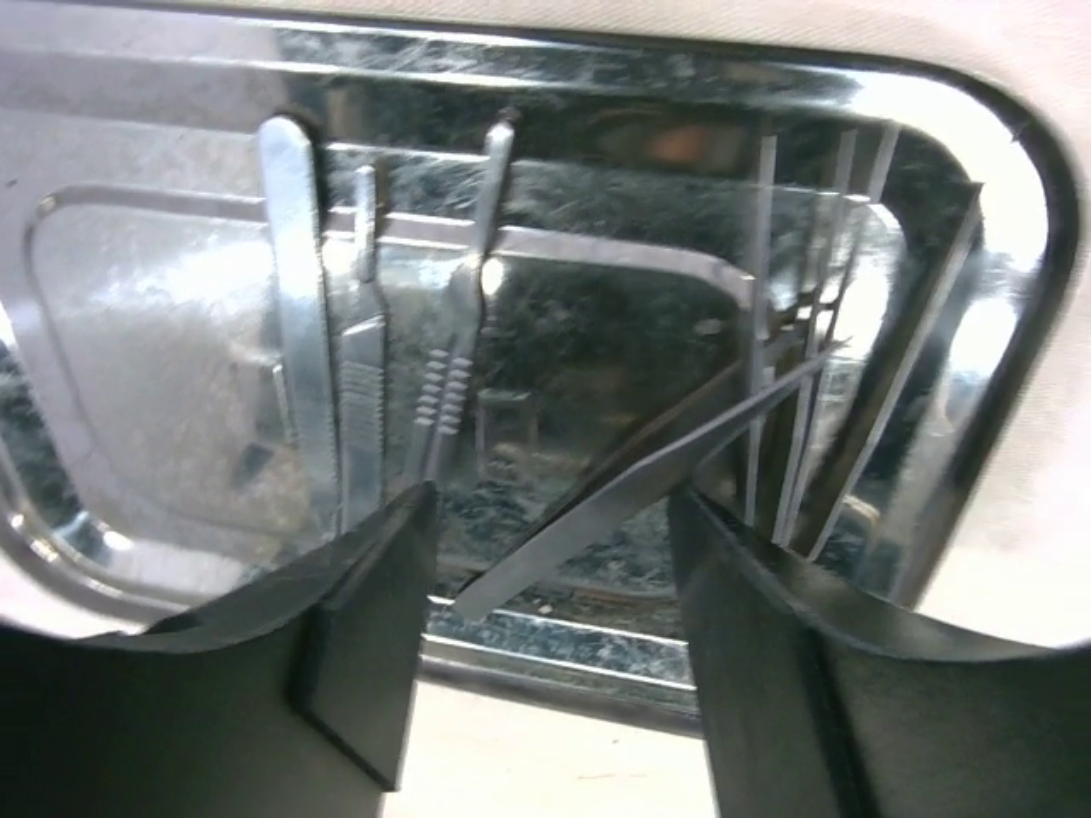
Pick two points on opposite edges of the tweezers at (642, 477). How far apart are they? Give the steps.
Actual size ≈ 1.4 cm
Edges: (620, 450), (659, 498)
Size in the image = √((659 - 620)² + (498 - 450)²) = 62 px
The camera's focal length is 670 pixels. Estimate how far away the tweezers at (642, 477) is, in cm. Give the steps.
Depth = focal length · actual size / size in the image = 670 · 1.4 / 62 = 15.1 cm
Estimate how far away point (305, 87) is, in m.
0.12
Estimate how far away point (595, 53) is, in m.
0.11
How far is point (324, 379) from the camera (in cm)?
15.2
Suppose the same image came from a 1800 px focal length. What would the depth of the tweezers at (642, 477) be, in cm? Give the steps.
Depth = focal length · actual size / size in the image = 1800 · 1.4 / 62 = 40.6 cm
